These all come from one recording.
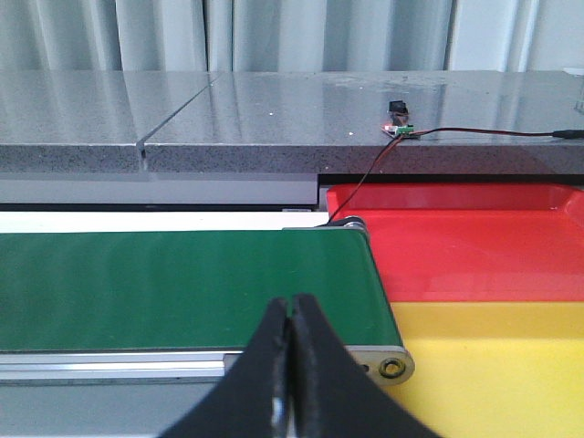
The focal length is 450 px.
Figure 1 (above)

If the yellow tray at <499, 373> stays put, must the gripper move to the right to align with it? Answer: yes
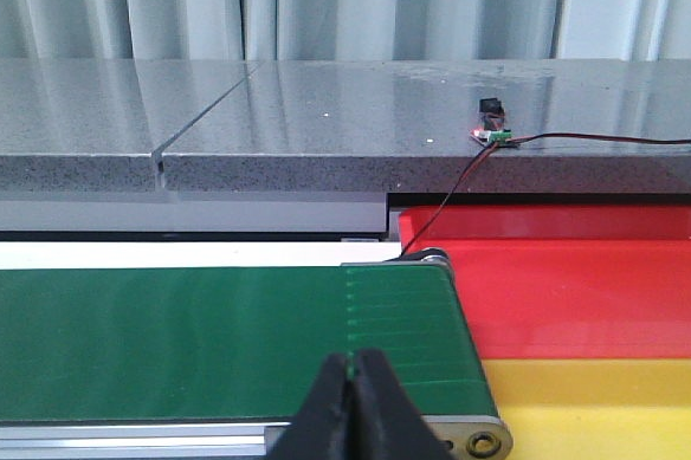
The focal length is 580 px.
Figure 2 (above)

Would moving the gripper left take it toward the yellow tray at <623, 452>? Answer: no
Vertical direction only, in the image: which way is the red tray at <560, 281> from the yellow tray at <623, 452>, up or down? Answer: up
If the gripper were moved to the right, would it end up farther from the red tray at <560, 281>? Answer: no
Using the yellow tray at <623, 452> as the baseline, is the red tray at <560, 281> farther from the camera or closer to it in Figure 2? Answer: farther
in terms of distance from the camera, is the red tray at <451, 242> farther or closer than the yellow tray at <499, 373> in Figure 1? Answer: farther
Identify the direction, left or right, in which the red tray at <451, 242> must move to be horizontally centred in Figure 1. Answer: left
